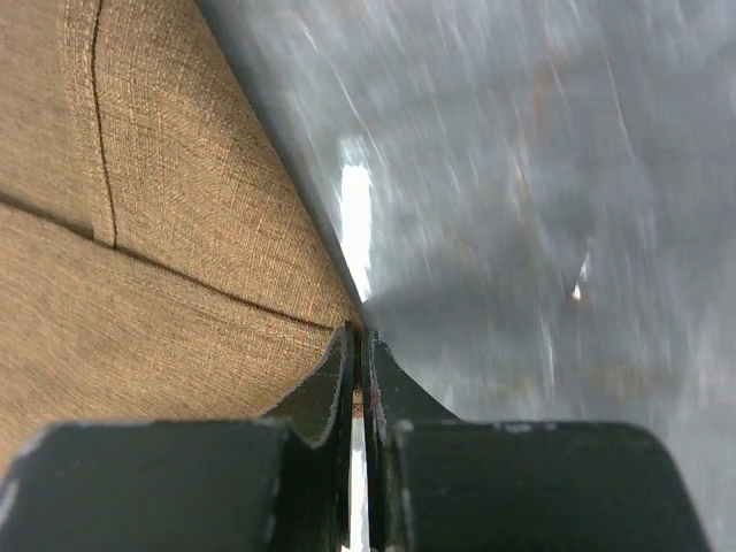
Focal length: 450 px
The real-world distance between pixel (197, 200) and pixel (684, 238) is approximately 146 mm.
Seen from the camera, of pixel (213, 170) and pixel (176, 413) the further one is pixel (176, 413).
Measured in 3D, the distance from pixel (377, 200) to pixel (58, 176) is 130 mm.
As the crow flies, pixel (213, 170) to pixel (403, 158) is 63 mm.
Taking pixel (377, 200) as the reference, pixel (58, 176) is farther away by 34 mm.
